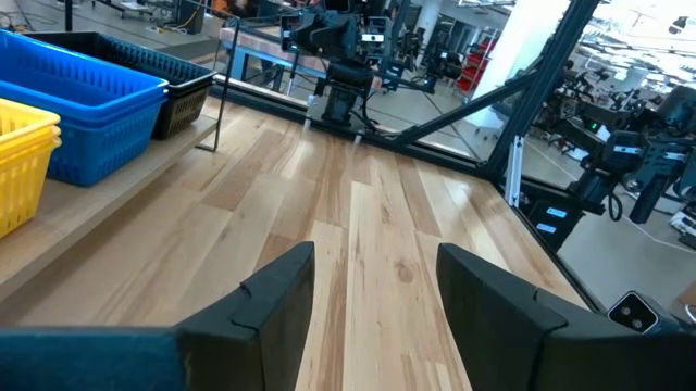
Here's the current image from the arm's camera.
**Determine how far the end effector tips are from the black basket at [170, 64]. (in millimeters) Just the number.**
438

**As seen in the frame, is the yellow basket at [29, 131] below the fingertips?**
no

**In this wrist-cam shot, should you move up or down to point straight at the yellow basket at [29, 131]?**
up

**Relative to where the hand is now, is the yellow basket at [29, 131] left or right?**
left

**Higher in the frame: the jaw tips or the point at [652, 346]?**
the jaw tips

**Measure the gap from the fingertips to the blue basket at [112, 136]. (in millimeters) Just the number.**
260

